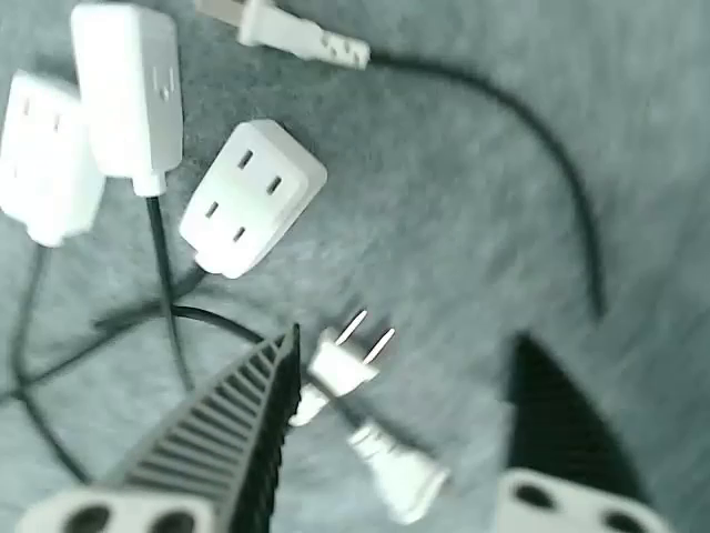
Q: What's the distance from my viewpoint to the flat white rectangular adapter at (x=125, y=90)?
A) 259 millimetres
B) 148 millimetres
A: B) 148 millimetres
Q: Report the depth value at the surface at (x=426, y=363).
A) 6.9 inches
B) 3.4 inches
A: A) 6.9 inches
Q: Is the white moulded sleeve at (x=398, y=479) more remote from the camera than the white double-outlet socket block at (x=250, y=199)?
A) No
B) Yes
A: B) Yes
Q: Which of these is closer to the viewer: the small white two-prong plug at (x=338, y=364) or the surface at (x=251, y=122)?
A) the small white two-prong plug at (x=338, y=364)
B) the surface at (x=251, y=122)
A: B) the surface at (x=251, y=122)
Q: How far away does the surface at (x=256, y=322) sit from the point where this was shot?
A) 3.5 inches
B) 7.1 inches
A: B) 7.1 inches
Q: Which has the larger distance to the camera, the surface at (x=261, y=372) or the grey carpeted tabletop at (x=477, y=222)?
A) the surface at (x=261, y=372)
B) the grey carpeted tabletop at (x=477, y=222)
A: B) the grey carpeted tabletop at (x=477, y=222)
